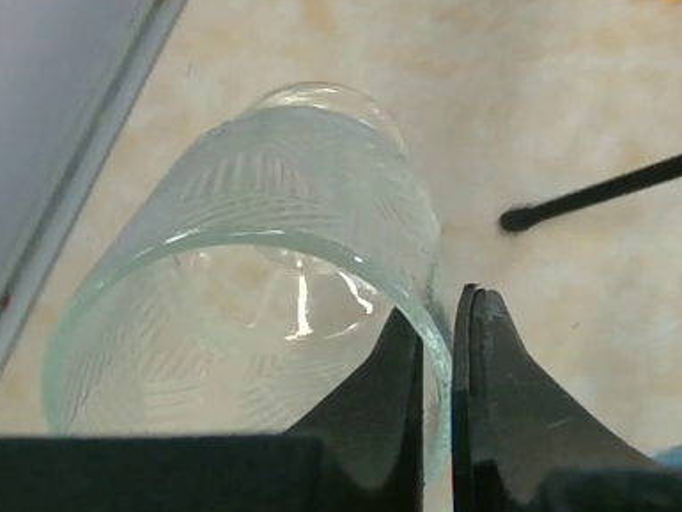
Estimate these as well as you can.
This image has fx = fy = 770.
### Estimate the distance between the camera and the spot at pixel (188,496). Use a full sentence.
Looking through the camera, the spot at pixel (188,496) is about 3.4cm away.

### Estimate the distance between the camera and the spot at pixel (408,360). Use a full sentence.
Looking through the camera, the spot at pixel (408,360) is about 10.8cm away.

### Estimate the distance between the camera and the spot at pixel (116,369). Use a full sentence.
Looking through the camera, the spot at pixel (116,369) is about 15.1cm away.

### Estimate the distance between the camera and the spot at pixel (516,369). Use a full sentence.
Looking through the camera, the spot at pixel (516,369) is about 10.1cm away.

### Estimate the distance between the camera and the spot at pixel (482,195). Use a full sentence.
Looking through the camera, the spot at pixel (482,195) is about 54.4cm away.

